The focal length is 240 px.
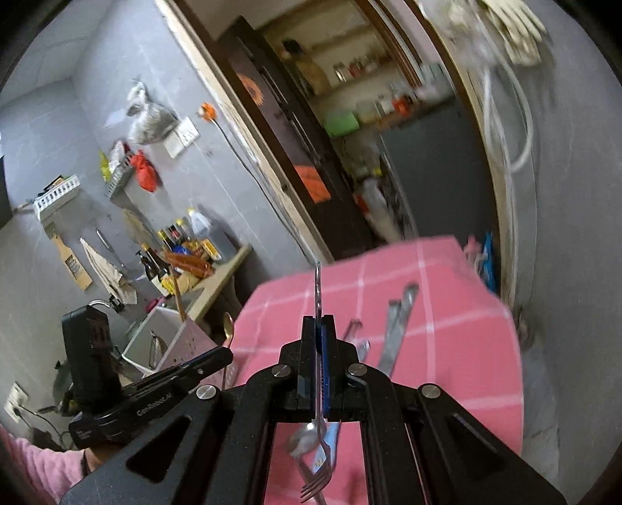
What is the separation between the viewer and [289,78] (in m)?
1.233

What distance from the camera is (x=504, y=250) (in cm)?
70.6

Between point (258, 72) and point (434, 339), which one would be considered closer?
point (434, 339)

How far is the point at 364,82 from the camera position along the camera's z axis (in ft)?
4.822

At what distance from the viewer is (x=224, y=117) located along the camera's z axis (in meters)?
0.641

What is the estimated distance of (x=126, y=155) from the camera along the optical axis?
2.417 feet

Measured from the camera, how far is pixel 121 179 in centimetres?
75.9

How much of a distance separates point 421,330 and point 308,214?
26.35 inches

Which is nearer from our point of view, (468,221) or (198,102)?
(198,102)

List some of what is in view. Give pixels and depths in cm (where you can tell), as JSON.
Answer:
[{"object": "silver fork", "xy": [318, 288]}, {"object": "silver spoon", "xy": [301, 439], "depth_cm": 21.7}, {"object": "caddy", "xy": [171, 342]}, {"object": "gold spoon", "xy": [228, 330]}, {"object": "blue-handled utensil", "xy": [325, 447]}]

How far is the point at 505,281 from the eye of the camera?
784 millimetres

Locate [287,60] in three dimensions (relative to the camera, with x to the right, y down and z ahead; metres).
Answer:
(-0.190, -1.560, 1.365)

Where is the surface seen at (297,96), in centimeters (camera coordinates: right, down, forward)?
(-9.4, -107.5, 129.4)

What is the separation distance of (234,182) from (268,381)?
810mm

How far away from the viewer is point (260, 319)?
45.2 centimetres

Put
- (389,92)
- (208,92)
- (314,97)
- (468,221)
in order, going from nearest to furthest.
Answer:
(208,92)
(468,221)
(389,92)
(314,97)

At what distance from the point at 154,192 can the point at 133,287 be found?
0.440 metres

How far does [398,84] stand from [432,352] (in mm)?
1874
